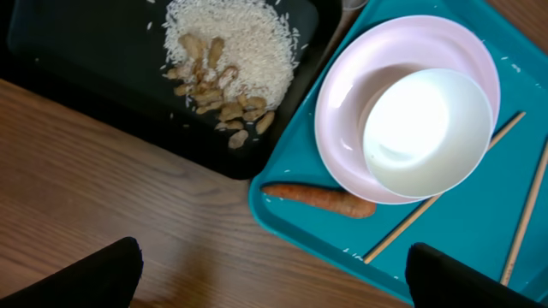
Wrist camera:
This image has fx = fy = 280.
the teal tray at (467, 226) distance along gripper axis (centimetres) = 20
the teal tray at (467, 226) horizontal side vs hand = right
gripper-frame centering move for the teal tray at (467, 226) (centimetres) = right 24, then down 16
